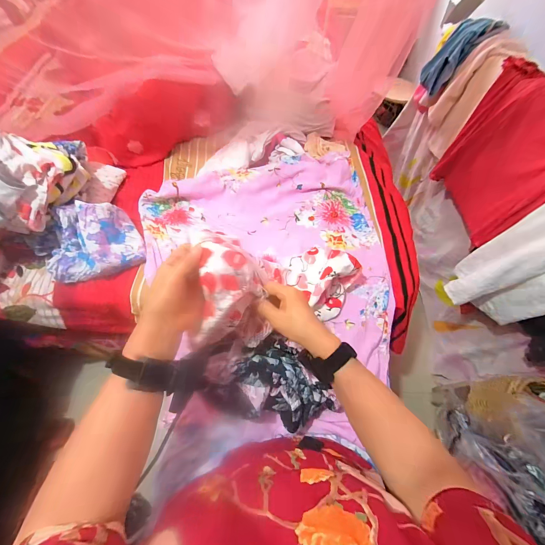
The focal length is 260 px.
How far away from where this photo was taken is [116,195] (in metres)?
0.69

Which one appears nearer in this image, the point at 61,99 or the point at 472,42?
the point at 472,42

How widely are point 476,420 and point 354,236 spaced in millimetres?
510

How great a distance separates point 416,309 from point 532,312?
0.53 metres

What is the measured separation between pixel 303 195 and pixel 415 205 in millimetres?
682

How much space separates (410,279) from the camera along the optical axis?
0.60 metres

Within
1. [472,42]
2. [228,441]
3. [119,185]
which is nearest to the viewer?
[228,441]

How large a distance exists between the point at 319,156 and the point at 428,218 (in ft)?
2.01

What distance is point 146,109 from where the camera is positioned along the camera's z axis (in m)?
0.67

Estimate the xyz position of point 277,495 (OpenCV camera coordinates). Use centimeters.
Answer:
(0.5, 24.9, 29.0)

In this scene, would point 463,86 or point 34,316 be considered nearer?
point 34,316

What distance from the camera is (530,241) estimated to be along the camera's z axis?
1.791 feet

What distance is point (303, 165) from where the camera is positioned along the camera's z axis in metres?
0.69

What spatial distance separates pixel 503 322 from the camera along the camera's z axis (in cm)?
63.3

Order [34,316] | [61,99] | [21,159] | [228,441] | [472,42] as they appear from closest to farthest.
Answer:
1. [228,441]
2. [21,159]
3. [34,316]
4. [472,42]
5. [61,99]

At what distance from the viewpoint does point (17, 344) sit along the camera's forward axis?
1.818 ft

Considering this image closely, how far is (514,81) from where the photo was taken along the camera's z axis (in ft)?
2.28

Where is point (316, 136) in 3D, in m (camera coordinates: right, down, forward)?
(0.131, -0.406, 0.775)

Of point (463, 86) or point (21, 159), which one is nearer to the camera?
point (21, 159)

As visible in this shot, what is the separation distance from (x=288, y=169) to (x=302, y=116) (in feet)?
0.71

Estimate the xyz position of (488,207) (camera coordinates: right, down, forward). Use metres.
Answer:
(0.606, -0.181, 0.728)

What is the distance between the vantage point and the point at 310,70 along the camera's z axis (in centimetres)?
83.0

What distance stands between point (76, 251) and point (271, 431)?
53.8 centimetres
